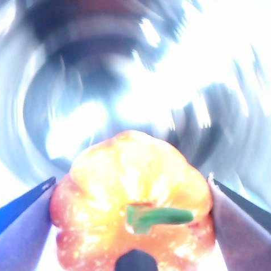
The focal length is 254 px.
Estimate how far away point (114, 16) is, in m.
0.258
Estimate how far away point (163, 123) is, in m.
0.306
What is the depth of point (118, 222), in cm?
9.6
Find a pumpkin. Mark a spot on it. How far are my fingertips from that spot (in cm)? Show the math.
Where the fingertips would meet: at (132, 183), depth ≈ 13.4 cm
Pumpkin: at (132, 215), depth ≈ 9.3 cm
Ahead = object depth − fingertip depth = 9.3 − 13.4 = -4.1 cm
Right of the fingertips ≈ 0.0 cm
Down from the fingertips ≈ 0.3 cm
Distance = √(ahead² + right² + down²) = √((-4.1)² + 0.0² + 0.3²) = 4.1 cm
